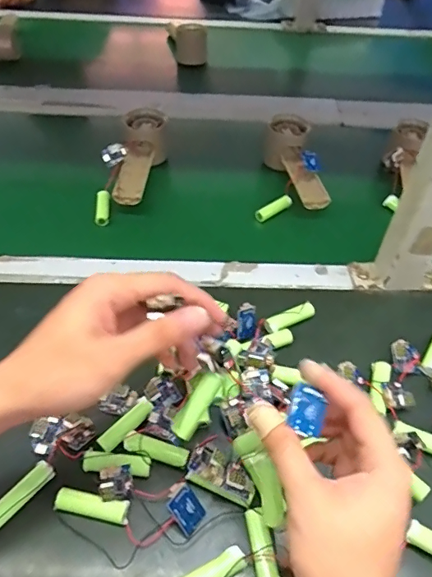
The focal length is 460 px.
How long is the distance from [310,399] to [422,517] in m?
0.14

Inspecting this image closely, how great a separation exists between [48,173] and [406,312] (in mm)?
842

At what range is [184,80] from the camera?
2.957 ft

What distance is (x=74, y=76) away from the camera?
0.91m

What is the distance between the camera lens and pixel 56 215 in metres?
1.14

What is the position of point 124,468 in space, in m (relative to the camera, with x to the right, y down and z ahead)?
(-0.066, 0.130, 0.330)

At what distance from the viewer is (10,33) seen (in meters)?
0.85

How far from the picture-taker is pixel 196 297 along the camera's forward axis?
286 mm

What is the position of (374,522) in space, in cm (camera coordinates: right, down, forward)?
(8.0, 11.8, 23.2)

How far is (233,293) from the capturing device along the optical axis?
47.4 cm

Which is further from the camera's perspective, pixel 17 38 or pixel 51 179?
pixel 51 179

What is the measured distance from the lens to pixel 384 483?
23.9 cm

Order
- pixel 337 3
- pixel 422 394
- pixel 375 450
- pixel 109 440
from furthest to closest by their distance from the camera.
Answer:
pixel 337 3, pixel 422 394, pixel 109 440, pixel 375 450

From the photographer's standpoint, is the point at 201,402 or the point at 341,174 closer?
the point at 201,402

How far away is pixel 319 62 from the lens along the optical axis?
1.11 meters

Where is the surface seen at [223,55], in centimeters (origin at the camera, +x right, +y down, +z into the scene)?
(1.8, -54.0, 106.2)

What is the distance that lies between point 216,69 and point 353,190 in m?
0.39

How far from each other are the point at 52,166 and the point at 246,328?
0.75 m

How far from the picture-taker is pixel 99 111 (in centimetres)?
72.1

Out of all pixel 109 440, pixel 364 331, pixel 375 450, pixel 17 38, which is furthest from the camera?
pixel 17 38

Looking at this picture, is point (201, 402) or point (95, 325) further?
point (201, 402)

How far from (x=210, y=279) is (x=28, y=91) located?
495 mm

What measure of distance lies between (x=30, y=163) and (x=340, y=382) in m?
0.89
